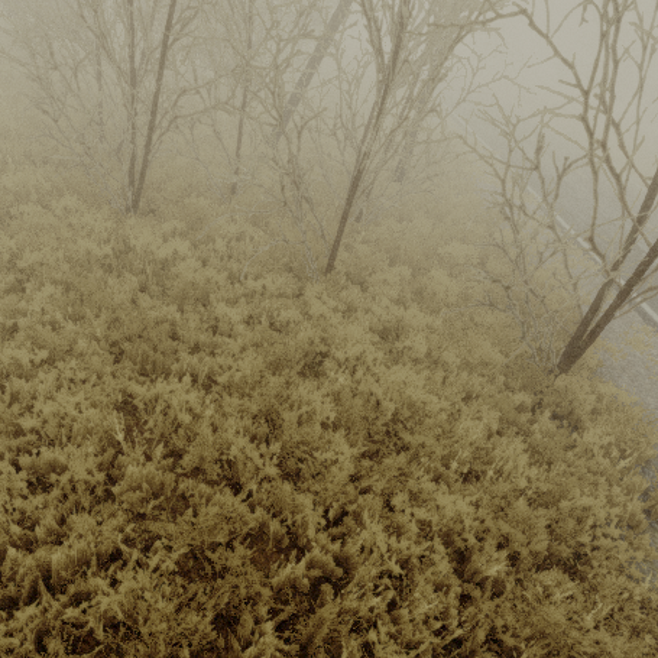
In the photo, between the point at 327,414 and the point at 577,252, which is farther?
the point at 577,252

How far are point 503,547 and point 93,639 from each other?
3.96 meters

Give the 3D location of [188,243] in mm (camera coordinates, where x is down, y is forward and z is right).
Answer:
(-1324, 7229, -2217)

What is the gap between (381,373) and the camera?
5830 millimetres

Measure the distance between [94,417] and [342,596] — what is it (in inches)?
111

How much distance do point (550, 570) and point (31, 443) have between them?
5.09m

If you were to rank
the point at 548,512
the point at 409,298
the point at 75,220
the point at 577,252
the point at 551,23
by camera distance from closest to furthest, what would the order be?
the point at 548,512 → the point at 75,220 → the point at 409,298 → the point at 577,252 → the point at 551,23

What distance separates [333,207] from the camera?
10.4 m

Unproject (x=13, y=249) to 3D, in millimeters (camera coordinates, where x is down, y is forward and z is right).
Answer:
(-1033, 5908, -4140)

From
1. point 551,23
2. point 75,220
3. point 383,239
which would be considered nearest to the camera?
point 75,220

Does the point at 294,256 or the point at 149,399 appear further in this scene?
the point at 294,256

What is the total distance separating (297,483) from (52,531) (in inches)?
89.8

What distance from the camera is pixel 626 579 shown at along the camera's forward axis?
450cm

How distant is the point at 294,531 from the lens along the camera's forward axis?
4.34 meters

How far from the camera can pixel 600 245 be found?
1300cm

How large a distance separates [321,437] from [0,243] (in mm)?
4790

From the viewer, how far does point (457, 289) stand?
26.8 feet

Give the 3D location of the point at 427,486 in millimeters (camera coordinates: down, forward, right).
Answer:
(1611, 4684, 988)

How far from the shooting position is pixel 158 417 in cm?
475

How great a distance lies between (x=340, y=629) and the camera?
355 cm

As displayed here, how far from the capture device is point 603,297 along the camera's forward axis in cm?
639

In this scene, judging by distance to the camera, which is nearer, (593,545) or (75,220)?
(593,545)
